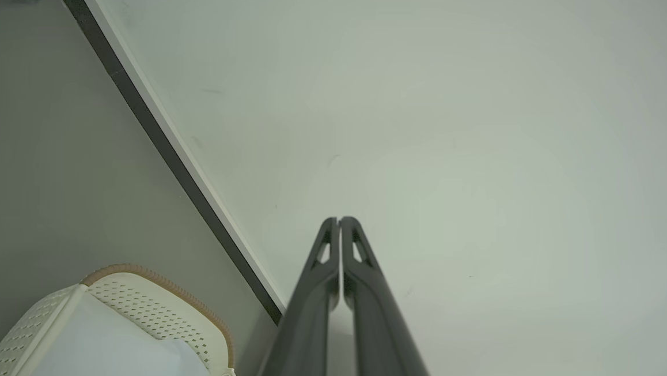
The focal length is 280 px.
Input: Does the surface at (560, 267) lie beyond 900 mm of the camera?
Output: No.
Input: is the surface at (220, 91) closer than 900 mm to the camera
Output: Yes.
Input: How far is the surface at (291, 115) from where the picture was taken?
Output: ~530 mm.
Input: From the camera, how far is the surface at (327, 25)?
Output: ~442 mm.
